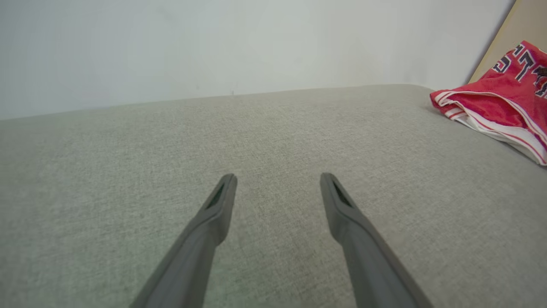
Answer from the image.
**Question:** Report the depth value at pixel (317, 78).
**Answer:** 65.9 centimetres.

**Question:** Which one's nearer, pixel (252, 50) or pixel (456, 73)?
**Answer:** Pixel (252, 50).

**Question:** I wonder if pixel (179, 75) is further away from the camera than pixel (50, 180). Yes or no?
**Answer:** Yes.

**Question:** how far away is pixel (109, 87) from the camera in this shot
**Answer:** 43.9 centimetres.

